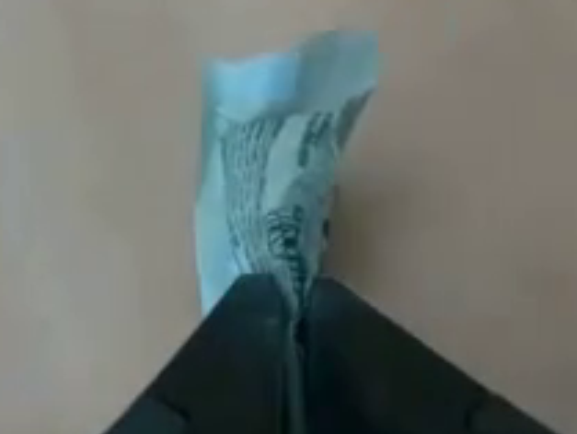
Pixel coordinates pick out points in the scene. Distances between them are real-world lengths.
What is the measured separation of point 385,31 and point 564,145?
3.1 centimetres

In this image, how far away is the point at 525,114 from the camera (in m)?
0.120

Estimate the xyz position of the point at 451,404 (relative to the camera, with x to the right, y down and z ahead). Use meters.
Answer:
(0.013, 0.015, 0.075)

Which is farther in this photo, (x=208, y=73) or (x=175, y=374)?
(x=208, y=73)

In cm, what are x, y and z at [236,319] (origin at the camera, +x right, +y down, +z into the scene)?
(-0.6, 1.0, 9.3)

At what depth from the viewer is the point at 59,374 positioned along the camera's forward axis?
0.397 feet

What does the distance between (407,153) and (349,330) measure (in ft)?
0.125

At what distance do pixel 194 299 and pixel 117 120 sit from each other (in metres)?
0.034

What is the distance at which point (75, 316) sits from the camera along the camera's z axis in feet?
0.407

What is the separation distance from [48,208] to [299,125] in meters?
0.044

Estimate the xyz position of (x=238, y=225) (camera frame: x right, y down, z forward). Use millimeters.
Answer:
(-6, 1, 112)

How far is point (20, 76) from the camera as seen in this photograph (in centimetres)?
14.6

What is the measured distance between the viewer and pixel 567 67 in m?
0.122

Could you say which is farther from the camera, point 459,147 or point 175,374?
point 459,147

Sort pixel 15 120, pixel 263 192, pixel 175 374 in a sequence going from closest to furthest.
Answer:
pixel 175 374 < pixel 263 192 < pixel 15 120

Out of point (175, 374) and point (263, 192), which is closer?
point (175, 374)

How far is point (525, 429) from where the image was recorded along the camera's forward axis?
0.071 meters

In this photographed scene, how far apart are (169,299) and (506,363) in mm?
44

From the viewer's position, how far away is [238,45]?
0.137 metres

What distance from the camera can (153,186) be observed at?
13.0 centimetres

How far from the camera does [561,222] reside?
0.113 metres

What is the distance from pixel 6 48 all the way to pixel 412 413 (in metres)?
0.106

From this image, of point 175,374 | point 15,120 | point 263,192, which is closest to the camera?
point 175,374
